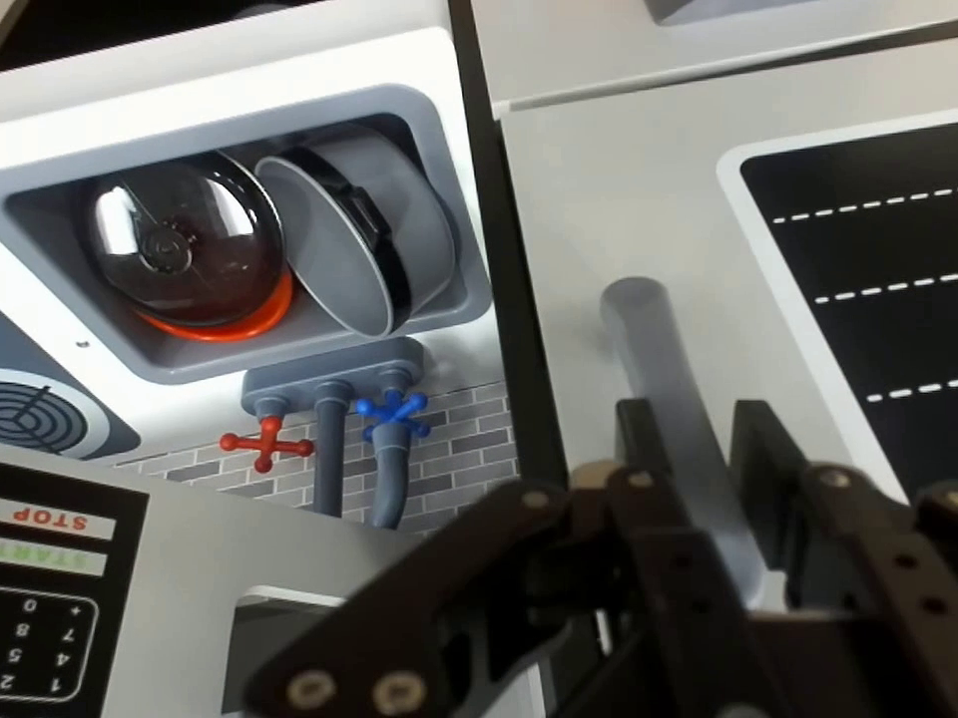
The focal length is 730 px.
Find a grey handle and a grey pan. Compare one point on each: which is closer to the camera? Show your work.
Grey handle: pixel (638, 317), depth ≈ 17.9 cm
Grey pan: pixel (367, 230), depth ≈ 39.2 cm
Depths: 17.9 < 39.2
Answer: grey handle
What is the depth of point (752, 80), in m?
0.312
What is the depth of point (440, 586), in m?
0.098
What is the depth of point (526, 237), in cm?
27.0
